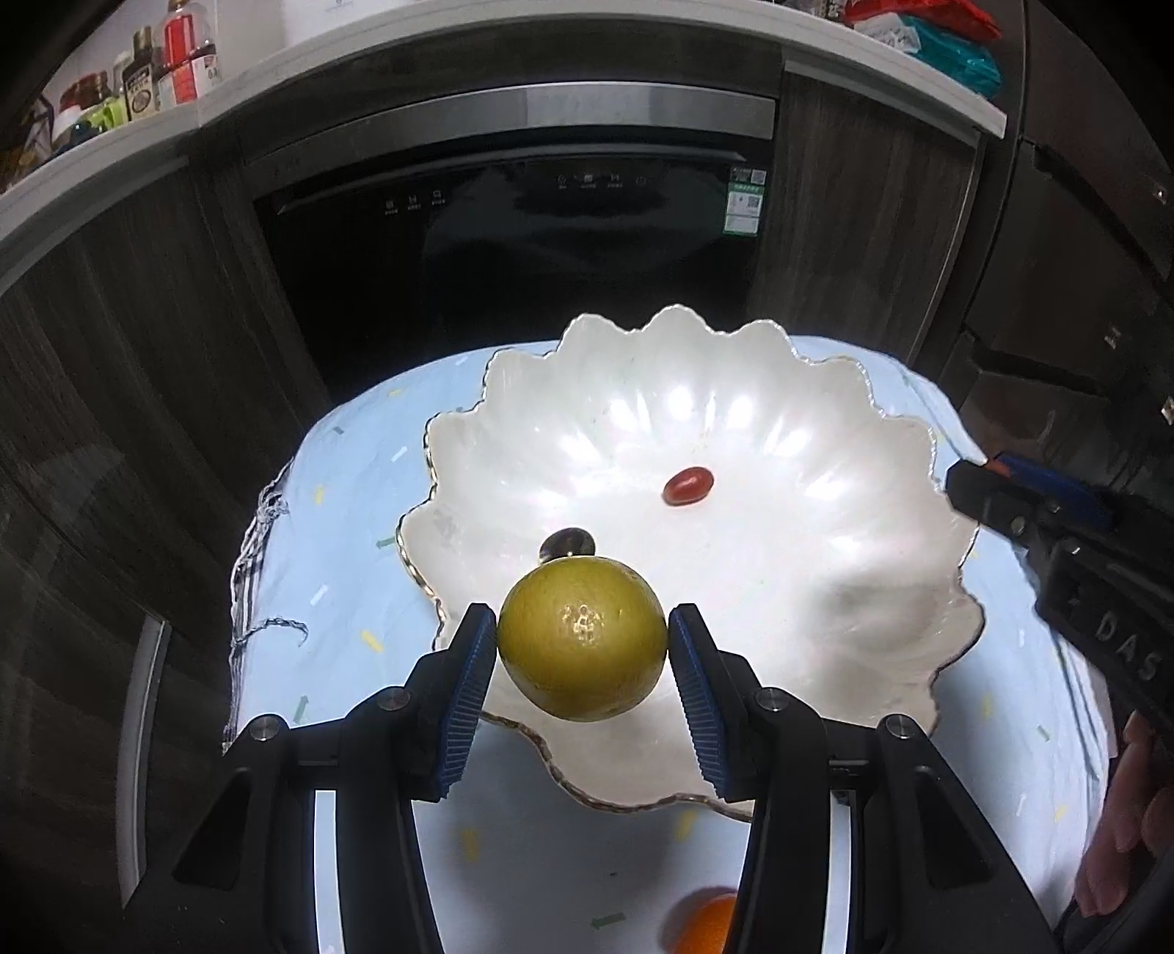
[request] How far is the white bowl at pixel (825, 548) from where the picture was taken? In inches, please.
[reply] ~9.0 in
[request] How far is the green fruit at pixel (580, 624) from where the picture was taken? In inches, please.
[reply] ~3.9 in
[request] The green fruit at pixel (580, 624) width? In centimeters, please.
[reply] ~4.2 cm
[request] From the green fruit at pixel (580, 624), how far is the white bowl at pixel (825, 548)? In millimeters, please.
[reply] ~189 mm
